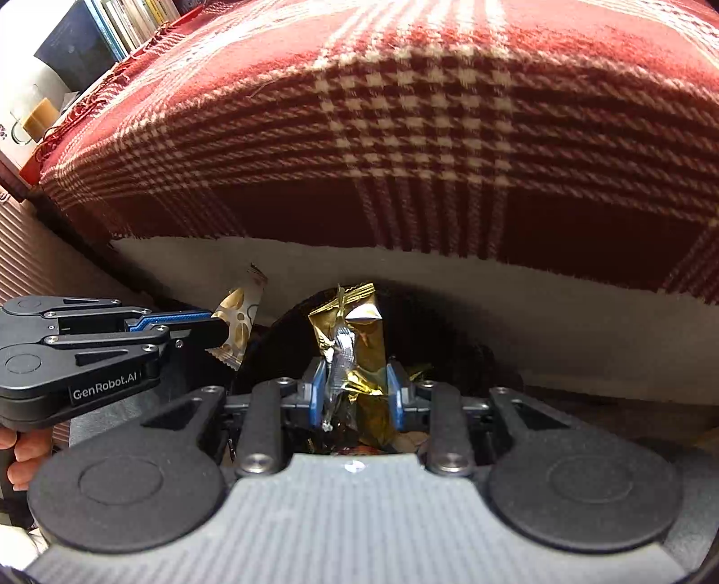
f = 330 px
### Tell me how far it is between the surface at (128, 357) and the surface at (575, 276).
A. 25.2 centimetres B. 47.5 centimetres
A

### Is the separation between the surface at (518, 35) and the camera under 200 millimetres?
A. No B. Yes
B

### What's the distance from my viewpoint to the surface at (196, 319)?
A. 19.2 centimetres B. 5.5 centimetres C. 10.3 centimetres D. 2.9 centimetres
A

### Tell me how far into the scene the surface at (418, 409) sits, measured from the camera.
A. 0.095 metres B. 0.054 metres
A

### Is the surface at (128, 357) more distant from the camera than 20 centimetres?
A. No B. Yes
A

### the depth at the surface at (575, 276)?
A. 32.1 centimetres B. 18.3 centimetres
B

